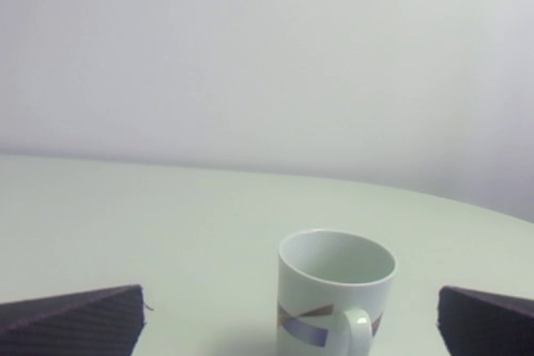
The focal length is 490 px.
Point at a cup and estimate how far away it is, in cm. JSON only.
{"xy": [337, 267], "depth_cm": 36.3}
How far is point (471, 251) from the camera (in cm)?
58.4
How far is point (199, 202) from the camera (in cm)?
64.8
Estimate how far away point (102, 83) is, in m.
0.745
